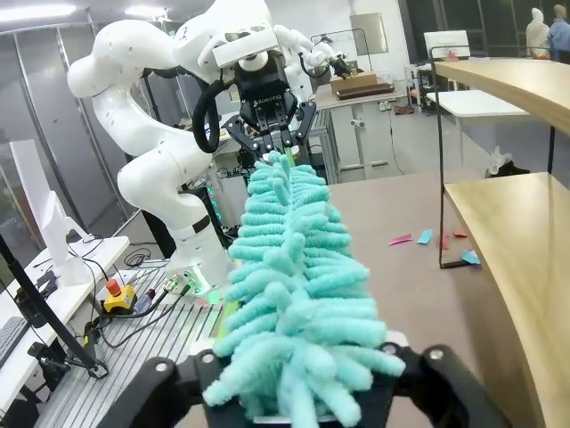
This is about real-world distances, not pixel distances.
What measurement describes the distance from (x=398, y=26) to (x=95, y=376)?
19.100 feet

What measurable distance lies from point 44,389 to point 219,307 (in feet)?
1.850

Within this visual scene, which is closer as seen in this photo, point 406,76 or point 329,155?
point 329,155

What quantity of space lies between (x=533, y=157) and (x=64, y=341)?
3.163 meters

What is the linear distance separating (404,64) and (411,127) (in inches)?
63.65

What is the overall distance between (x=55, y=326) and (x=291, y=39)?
178.7 centimetres

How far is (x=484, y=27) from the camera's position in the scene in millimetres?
4182

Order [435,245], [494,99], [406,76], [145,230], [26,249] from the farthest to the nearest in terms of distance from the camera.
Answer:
[406,76] > [145,230] > [26,249] > [494,99] > [435,245]

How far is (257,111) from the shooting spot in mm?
427

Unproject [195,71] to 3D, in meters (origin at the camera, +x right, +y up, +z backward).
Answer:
(-0.143, 0.241, -0.461)

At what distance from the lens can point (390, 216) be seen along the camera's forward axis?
691 millimetres

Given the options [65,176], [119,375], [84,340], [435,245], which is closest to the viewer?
[435,245]

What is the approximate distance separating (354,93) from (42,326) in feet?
6.703

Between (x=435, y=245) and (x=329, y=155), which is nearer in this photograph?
(x=435, y=245)

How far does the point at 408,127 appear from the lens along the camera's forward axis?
4.125m

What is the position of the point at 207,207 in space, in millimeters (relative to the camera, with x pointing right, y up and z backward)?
(-560, 111, -2283)

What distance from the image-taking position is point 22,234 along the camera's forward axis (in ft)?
6.540

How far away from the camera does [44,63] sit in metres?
2.176

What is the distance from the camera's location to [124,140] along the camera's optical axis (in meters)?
0.693

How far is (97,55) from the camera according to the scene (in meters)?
0.565

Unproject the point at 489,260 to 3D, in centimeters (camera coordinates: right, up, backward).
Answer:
(20.8, -3.9, -27.9)

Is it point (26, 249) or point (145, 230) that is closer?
point (26, 249)

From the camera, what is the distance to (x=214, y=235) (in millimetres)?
826
